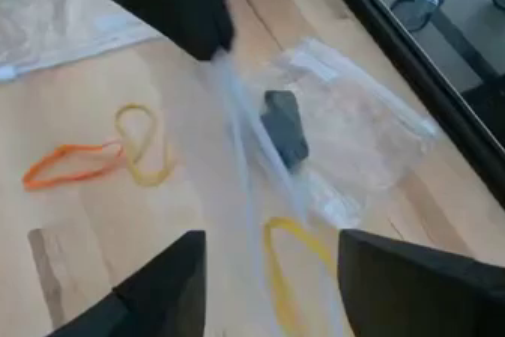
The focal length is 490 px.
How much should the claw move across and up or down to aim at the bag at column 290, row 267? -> 1.5 inches to the right and 5.5 inches down, roughly.
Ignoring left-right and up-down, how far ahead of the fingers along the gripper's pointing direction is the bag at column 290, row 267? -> About 8.4 inches.
